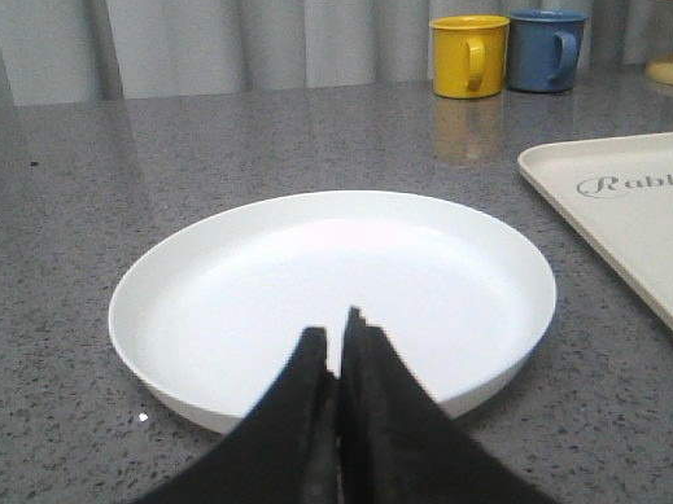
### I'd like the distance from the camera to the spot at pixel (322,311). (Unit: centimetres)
28.5

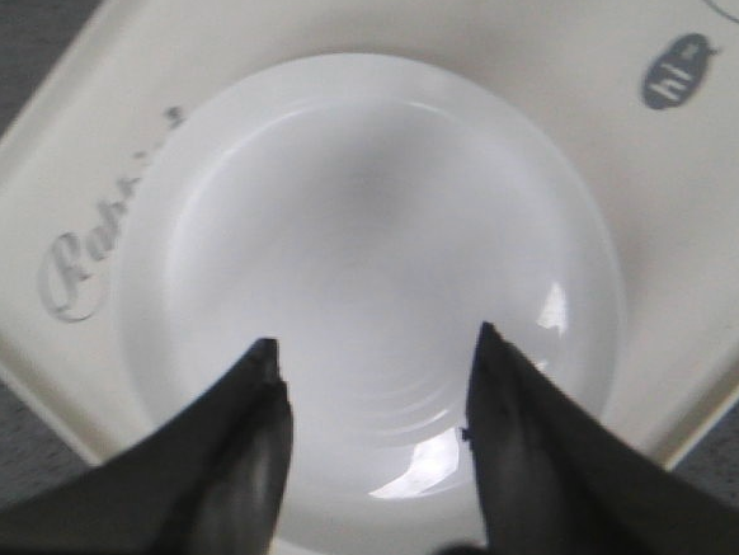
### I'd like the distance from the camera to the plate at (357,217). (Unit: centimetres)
24.2

